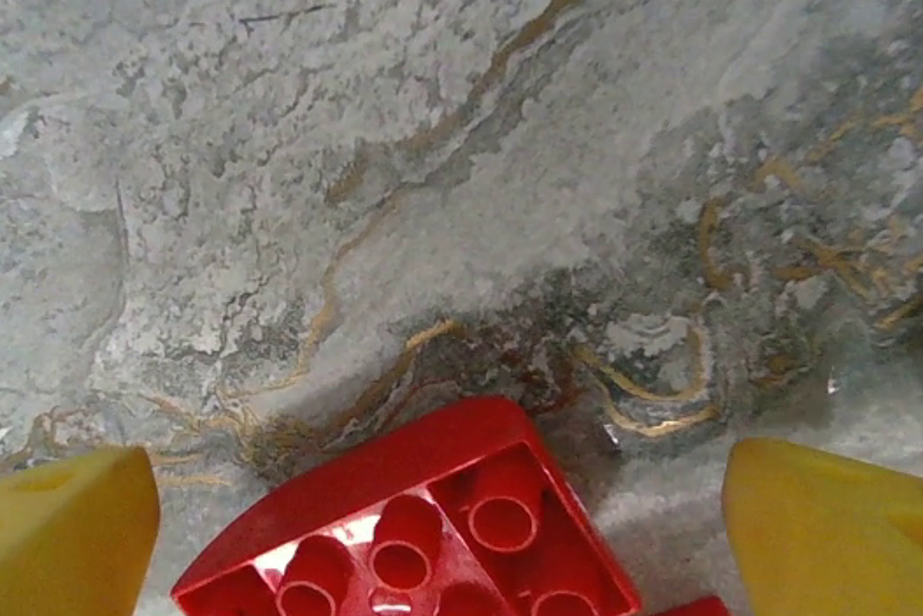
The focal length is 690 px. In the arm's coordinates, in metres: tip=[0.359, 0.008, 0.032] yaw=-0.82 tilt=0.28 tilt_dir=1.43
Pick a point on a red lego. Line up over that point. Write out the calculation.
Red lego: pixel (444, 529)
Spot straight below the gripper: (441, 477)
Error right in the image: about 0.001 m
Error up in the image: about -0.006 m
Image right, in the arm's axes = (cos(yaw), sin(yaw)) = (cos(-0.82), sin(-0.82)) = (0.682, -0.731)
Image up, in the arm's axes = (-sin(yaw), cos(yaw)) = (0.731, 0.682)
Move = error right * image right + error up * image up = 0.001 * (0.682, -0.731) + (-0.006) * (0.731, 0.682) = (-0.004, -0.005) m
New position = tip + move = (0.359, 0.008) + (-0.004, -0.005) = (0.355, 0.003) m
Length of the move = sqrt((-0.004)^2 + (-0.005)^2) = 0.006 m
Lined up before moving (within 0.02 m)? 0.006 < 0.02, so yes
